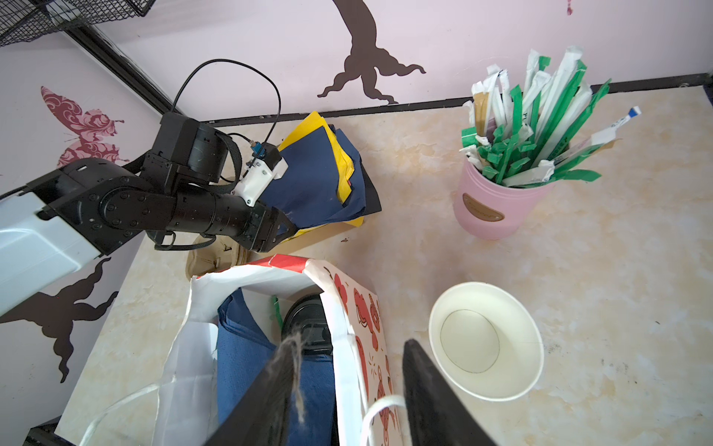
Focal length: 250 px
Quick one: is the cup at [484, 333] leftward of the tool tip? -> No.
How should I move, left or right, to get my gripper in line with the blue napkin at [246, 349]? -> Left.
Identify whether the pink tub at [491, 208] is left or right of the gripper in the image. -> Right.
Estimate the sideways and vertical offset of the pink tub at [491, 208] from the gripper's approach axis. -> Right by 19.1 cm and down by 5.4 cm.
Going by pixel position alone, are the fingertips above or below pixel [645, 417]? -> Above.
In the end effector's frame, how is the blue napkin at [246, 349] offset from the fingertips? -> Left by 8.6 cm, down by 11.5 cm and forward by 8.6 cm.
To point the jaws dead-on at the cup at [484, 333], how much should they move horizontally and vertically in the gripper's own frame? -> Right by 16.1 cm and down by 15.9 cm.
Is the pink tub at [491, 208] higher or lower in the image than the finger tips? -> Higher.
